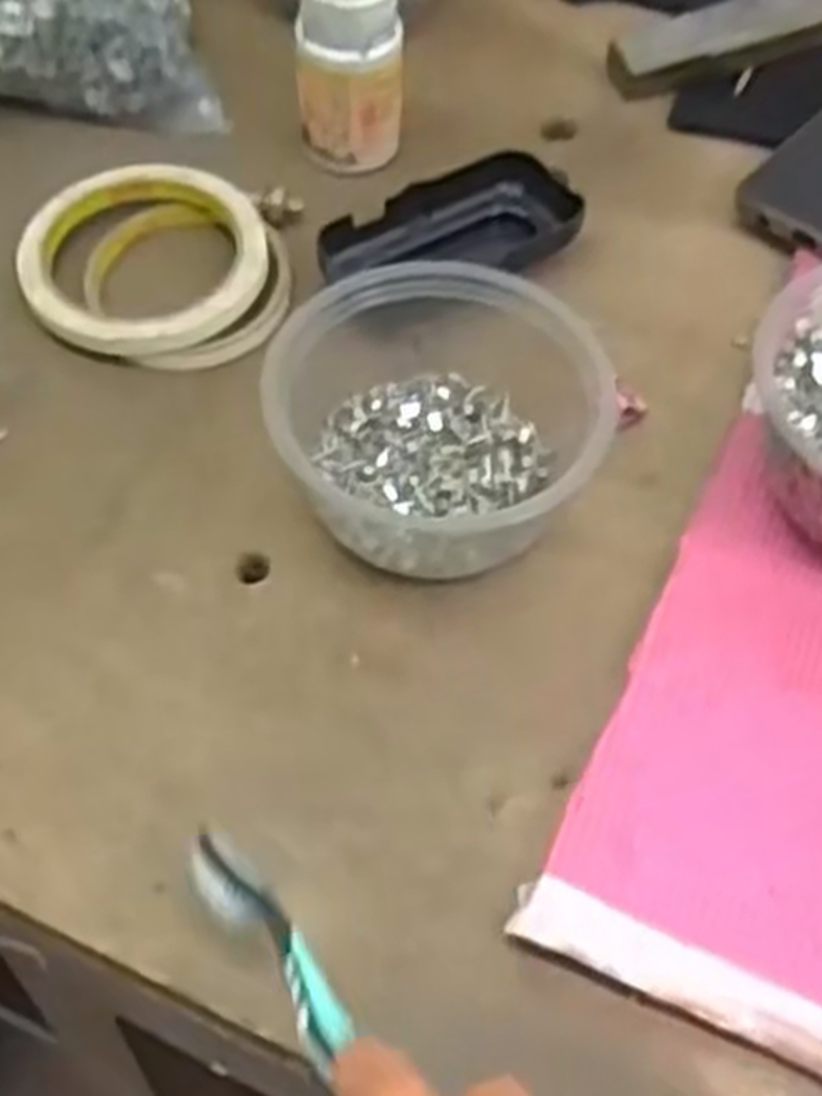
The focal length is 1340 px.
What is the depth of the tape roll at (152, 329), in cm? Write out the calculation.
Edge pixels: (15, 260), (269, 260)
Actual size ~ 10.3 cm
Size in pixels = 269 - 15 = 254 px
Distance from the camera = focal length * actual size / size in pixels = 1340 * 10.3 / 254 = 54.3 cm
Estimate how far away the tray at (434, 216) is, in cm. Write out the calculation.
Edge pixels: (322, 278), (571, 189)
Actual size ~ 11.0 cm
Size in pixels = sqrt((571 - 322)**2 + (278 - 189)**2) = 264 px
Distance from the camera = focal length * actual size / size in pixels = 1340 * 11.0 / 264 = 55.8 cm
